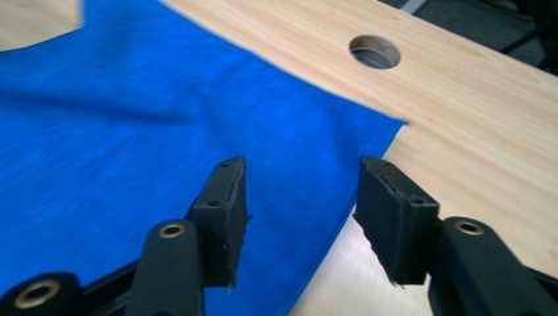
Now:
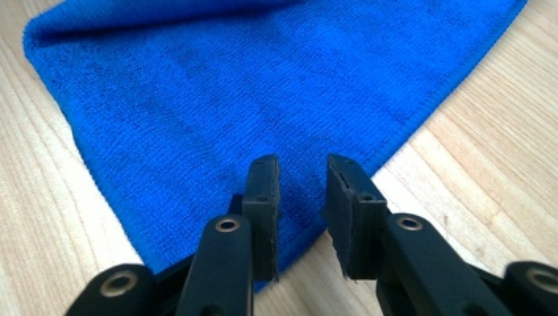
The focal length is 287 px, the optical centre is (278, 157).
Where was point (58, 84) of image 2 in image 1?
out of view
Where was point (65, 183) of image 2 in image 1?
out of view
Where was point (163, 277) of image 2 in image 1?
on the gripper
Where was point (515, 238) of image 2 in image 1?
out of view
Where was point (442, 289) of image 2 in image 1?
on the gripper
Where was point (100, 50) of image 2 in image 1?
out of view
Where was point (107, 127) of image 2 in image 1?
out of view
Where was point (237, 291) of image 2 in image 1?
on the gripper
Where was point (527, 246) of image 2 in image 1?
out of view
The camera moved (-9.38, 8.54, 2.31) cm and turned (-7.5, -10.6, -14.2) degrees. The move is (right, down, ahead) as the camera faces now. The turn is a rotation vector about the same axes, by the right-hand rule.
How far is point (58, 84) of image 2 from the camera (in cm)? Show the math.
Same point in image 1: out of view, so can't triangulate
Estimated depth ≈ 11.1 cm
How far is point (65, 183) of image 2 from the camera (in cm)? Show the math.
Same point in image 1: out of view, so can't triangulate
Estimated depth ≈ 11.3 cm
